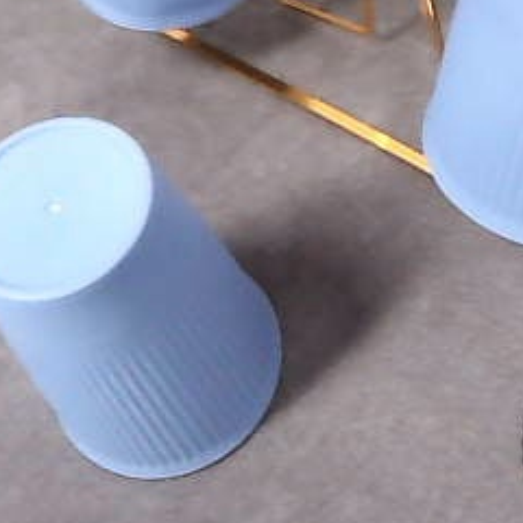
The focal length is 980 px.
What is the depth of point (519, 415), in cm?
30.2
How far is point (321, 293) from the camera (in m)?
0.340
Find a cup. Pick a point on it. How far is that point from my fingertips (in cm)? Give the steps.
Where the fingertips would meet: pixel (208, 422), depth ~ 12.3 cm
Cup: pixel (114, 295), depth ~ 24.6 cm
Ahead = object depth - fingertip depth = 24.6 - 12.3 = 12.3 cm
Right of the fingertips ~ -2.3 cm
Down from the fingertips ~ -0.2 cm
Straight-line distance = sqrt(ahead**2 + right**2 + down**2) = sqrt(12.3**2 + (-2.3)**2 + (-0.2)**2) = 12.5 cm
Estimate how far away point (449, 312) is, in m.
0.325
